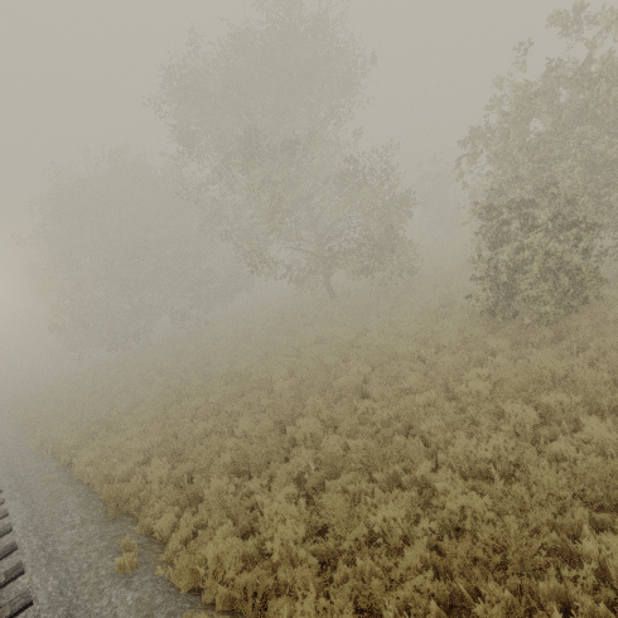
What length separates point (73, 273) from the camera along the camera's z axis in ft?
111

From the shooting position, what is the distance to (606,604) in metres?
4.09

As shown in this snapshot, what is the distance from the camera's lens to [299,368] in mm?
14077

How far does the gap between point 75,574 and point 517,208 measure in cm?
1254

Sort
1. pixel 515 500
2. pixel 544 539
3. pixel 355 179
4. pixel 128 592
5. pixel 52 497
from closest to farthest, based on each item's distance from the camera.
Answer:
pixel 544 539 → pixel 515 500 → pixel 128 592 → pixel 52 497 → pixel 355 179

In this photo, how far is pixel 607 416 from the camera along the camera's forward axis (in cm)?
676

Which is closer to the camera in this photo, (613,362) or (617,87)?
(613,362)

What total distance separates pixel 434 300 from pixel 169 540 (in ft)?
42.2

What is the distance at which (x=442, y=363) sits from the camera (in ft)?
32.2

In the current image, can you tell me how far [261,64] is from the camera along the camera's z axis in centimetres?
2098

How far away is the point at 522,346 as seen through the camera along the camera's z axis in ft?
34.5

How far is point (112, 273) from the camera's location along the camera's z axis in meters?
32.1

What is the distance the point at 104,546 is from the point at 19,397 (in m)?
34.8

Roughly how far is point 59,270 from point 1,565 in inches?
1156

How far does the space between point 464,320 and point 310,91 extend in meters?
17.4

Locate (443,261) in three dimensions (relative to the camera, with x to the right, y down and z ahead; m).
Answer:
(8.43, -3.00, 26.24)

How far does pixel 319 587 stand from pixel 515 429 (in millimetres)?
4422

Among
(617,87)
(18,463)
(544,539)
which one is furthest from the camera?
(18,463)

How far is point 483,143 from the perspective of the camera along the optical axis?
16.1 metres

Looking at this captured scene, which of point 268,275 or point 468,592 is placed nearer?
point 468,592

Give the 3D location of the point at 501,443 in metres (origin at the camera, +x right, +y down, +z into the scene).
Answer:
(2.93, 2.06, 6.39)

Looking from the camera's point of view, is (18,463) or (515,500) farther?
(18,463)
